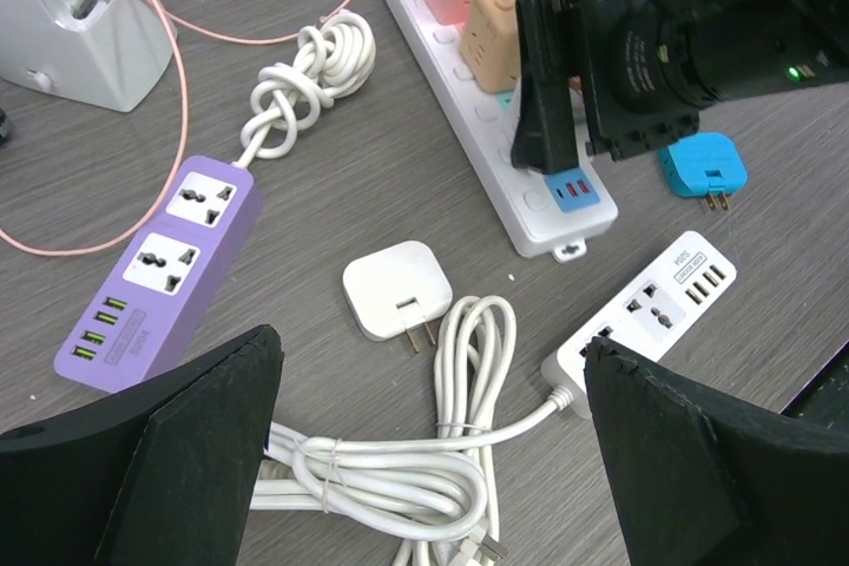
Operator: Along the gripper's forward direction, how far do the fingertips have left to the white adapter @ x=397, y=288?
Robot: 0.133 meters
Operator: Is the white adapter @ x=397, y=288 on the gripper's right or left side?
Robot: Left
